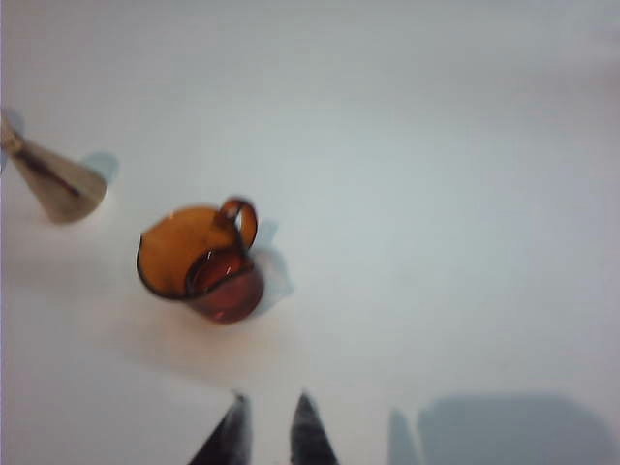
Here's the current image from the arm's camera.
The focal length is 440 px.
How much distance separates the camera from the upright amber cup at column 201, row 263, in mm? 289 mm
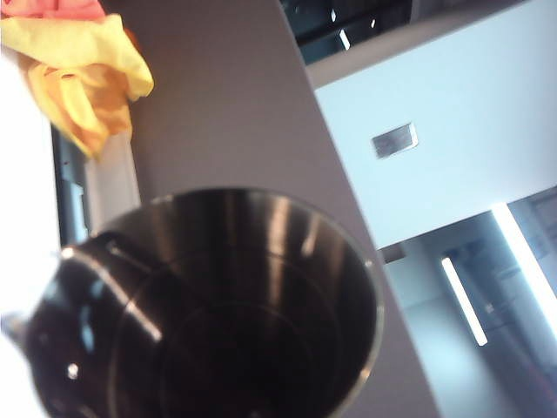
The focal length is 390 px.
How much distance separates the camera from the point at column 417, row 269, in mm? 4390 mm
